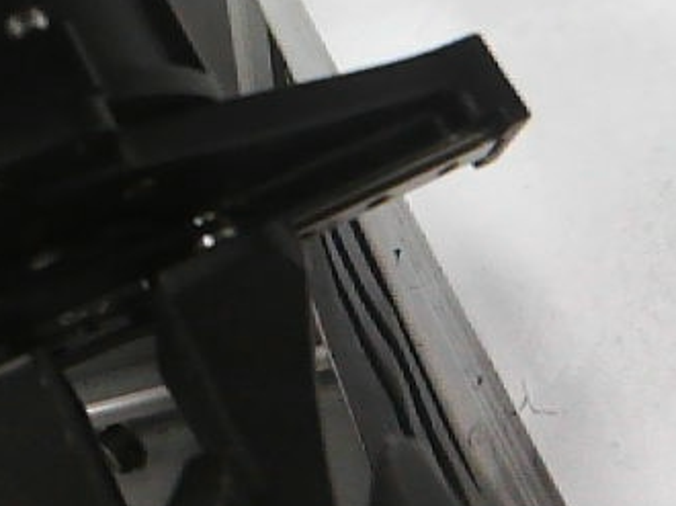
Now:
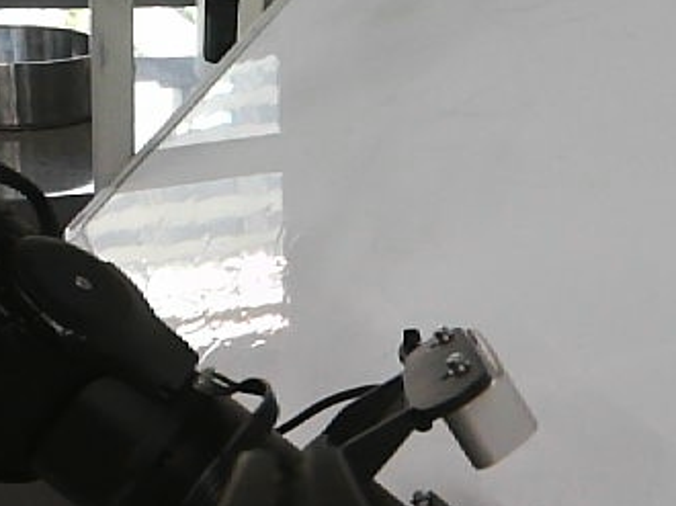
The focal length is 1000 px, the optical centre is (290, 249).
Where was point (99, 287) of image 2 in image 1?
moved
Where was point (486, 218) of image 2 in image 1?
out of view
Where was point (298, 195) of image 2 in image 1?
out of view
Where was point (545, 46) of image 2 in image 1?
out of view
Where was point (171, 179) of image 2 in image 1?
out of view
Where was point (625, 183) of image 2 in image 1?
out of view
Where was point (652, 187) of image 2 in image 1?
out of view
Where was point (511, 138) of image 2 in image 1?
out of view
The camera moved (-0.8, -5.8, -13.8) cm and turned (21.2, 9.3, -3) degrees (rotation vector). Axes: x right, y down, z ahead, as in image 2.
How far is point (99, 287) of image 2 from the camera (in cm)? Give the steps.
Match in image 1: it moved, so can't triangulate
Depth ≈ 31.3 cm
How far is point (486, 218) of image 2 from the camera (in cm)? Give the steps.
Match in image 1: out of view, so can't triangulate
Depth ≈ 54.1 cm
